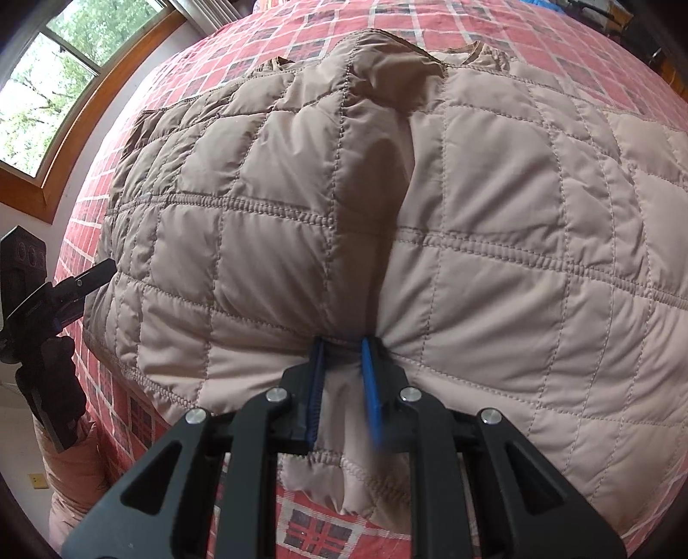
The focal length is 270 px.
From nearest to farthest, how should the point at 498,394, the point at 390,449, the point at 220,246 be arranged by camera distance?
the point at 390,449, the point at 498,394, the point at 220,246

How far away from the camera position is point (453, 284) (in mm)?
98

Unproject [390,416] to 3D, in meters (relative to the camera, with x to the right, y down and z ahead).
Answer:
(0.013, 0.039, 0.071)

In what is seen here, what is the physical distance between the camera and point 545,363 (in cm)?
8.0

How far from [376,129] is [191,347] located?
147 millimetres

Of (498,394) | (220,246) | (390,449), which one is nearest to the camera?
(390,449)

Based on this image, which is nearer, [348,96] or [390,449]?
[390,449]

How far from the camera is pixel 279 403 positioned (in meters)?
0.072

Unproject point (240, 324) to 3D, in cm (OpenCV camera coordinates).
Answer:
(-5.0, 1.9, 11.8)

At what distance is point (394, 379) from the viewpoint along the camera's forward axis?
86 millimetres

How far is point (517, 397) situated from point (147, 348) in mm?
200

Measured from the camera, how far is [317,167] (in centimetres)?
11.2

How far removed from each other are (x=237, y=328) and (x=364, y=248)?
0.071 meters

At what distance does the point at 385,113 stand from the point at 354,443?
156 millimetres

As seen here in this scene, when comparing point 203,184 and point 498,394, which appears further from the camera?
point 203,184

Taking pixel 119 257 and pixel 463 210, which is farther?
pixel 119 257

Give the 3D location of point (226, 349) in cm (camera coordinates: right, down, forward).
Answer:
(-6.1, 3.3, 12.2)

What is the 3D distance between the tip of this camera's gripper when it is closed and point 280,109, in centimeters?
14.5

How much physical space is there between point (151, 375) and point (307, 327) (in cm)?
11.0

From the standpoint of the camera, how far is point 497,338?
3.52 inches

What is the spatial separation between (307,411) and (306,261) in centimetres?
6.0

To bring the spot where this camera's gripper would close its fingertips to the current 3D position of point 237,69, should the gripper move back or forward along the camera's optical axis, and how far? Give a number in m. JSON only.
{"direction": "forward", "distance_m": 0.107}

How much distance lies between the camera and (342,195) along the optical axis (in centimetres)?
10.8

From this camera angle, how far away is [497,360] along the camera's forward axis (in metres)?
0.089

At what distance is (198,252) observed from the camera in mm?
123

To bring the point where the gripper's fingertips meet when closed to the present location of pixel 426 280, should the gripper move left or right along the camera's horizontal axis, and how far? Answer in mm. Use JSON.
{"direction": "right", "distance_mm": 31}

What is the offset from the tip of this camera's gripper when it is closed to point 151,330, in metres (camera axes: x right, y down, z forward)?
(-0.122, -0.008, 0.001)
